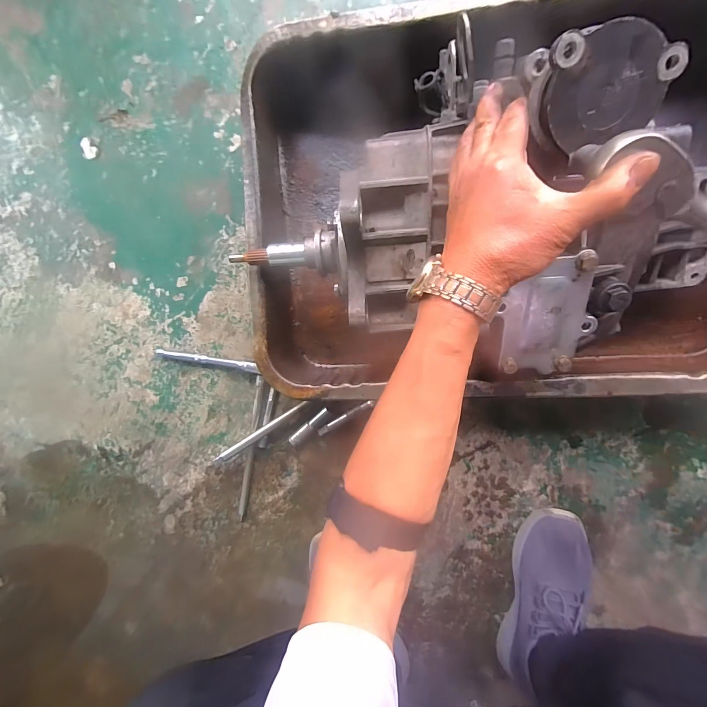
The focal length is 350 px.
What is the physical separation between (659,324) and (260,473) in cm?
61.8

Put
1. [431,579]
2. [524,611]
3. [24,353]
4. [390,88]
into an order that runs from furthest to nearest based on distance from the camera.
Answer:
[24,353]
[431,579]
[524,611]
[390,88]

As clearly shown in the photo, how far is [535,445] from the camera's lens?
0.508 meters

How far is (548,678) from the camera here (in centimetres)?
42.5

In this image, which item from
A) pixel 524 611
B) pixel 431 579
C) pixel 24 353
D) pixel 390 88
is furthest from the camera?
pixel 24 353

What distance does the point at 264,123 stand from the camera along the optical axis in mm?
456

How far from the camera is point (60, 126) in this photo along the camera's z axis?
55.4 cm

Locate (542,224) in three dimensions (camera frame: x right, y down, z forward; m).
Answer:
(0.116, -0.079, 0.212)

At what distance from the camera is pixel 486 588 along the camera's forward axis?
0.536 meters

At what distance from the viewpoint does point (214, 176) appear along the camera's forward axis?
1.731 ft

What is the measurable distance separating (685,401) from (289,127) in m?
0.666

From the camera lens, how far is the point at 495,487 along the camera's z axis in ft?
1.707

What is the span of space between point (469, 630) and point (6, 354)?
2.948ft

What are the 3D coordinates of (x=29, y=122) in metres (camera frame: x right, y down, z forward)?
(-0.532, -0.379, 0.567)

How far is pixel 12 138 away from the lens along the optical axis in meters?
0.577

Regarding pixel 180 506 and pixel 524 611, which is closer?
pixel 524 611

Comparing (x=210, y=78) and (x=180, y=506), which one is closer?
(x=210, y=78)

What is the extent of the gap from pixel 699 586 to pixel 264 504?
658 mm

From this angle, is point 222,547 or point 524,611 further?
point 222,547

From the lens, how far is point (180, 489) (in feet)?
1.965

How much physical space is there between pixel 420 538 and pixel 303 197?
0.543m

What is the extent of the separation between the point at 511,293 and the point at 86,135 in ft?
2.223

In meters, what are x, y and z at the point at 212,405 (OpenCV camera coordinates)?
(-0.234, 0.086, 0.573)
